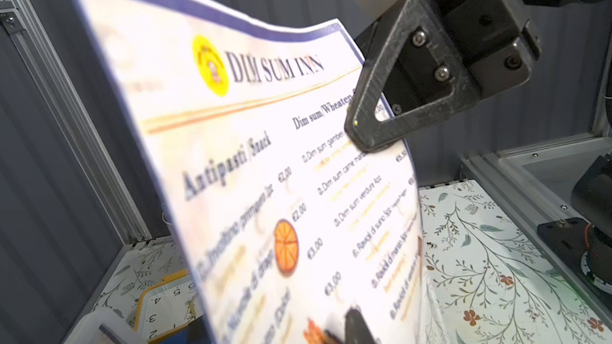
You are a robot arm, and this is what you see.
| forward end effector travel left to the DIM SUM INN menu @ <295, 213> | 1.7 cm |
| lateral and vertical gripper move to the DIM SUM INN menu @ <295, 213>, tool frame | left by 0.5 cm / up by 2.5 cm |
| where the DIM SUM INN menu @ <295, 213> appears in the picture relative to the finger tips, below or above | above |
